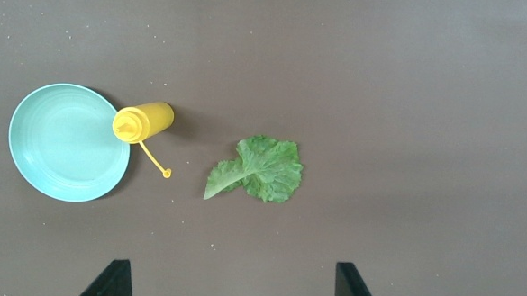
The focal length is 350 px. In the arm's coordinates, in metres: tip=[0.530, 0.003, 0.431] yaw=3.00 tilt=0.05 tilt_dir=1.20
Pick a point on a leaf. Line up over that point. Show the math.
Leaf: pixel (268, 168)
Where the gripper would land: (253, 138)
Gap right in the image ~ 0.025 m
Gap up in the image ~ -0.050 m
Image right, in the arm's axes = (cos(yaw), sin(yaw)) = (cos(3.00), sin(3.00)) = (-0.990, 0.141)
Image up, in the arm's axes = (-sin(yaw), cos(yaw)) = (-0.141, -0.990)
Move = gap right * image right + gap up * image up = 0.025 * (-0.990, 0.141) + (-0.050) * (-0.141, -0.990) = (-0.018, 0.053) m
Target = tip + move = (0.530, 0.003) + (-0.018, 0.053) = (0.512, 0.056) m
Length of the move = sqrt((-0.018)**2 + 0.053**2) = 0.056 m
Lined up before the move (within 0.02 m)? 0.056 >= 0.02, so no
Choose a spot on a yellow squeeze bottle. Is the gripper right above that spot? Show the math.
Yellow squeeze bottle: pixel (136, 123)
Where the gripper would land: (253, 138)
Gap right in the image ~ -0.143 m
Gap up in the image ~ 0.041 m
Image right, in the arm's axes = (cos(yaw), sin(yaw)) = (cos(3.00), sin(3.00)) = (-0.990, 0.141)
Image up, in the arm's axes = (-sin(yaw), cos(yaw)) = (-0.141, -0.990)
Move = gap right * image right + gap up * image up = -0.143 * (-0.990, 0.141) + 0.041 * (-0.141, -0.990) = (0.136, -0.061) m
Target = tip + move = (0.530, 0.003) + (0.136, -0.061) = (0.666, -0.058) m
Length of the move = sqrt(0.136**2 + (-0.061)**2) = 0.149 m
Lined up (within 0.02 m)? 0.149 >= 0.02, so no
